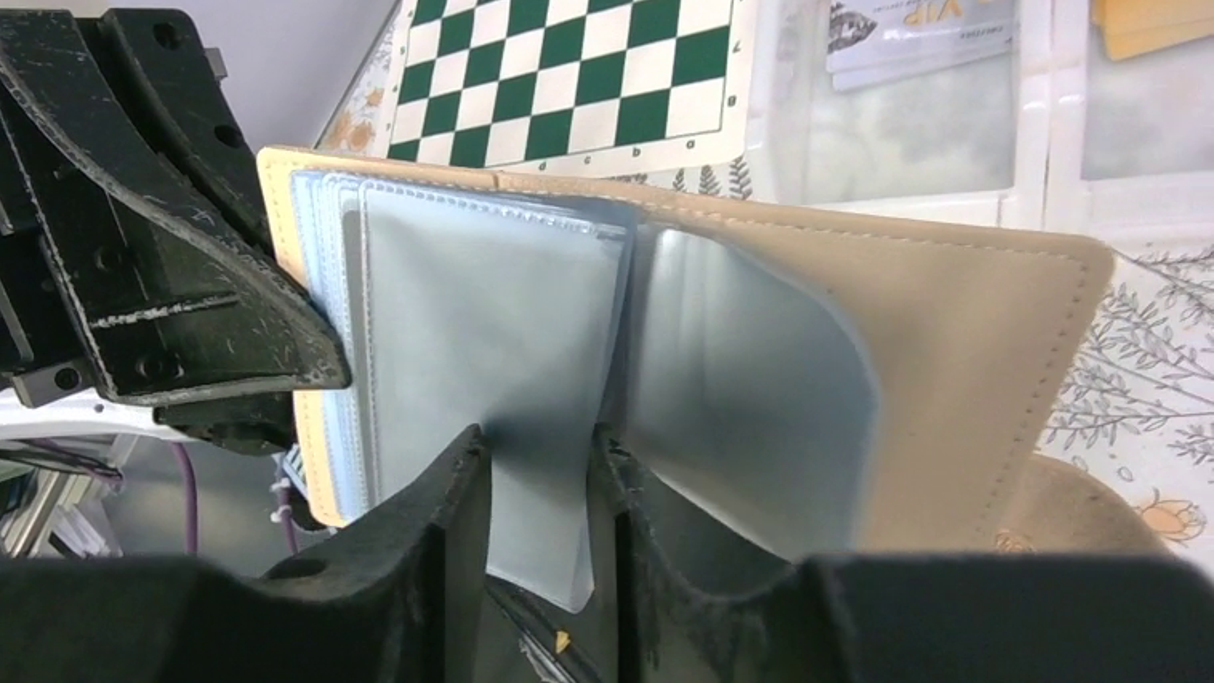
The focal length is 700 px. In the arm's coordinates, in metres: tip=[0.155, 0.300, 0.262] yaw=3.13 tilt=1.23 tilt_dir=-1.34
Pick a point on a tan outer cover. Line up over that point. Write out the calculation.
Tan outer cover: at (971, 299)
Going straight down, the gripper lands at: (537, 439)
Offset right in the image ≈ 0.083 m
Offset up in the image ≈ 0.016 m
Image right, in the arm's axes = (cos(yaw), sin(yaw)) = (cos(3.13), sin(3.13)) = (-1.000, 0.012)
Image up, in the arm's axes = (-sin(yaw), cos(yaw)) = (-0.012, -1.000)
Move = offset right × image right + offset up × image up = 0.083 × (-1.000, 0.012) + 0.016 × (-0.012, -1.000) = (-0.083, -0.015) m
Goal = tip + move = (0.155, 0.300) + (-0.083, -0.015) = (0.072, 0.285) m
Length of the move = √((-0.083)² + (-0.015)²) = 0.084 m
Already lined up (within 0.02 m)? 0.084 ≥ 0.02, so no
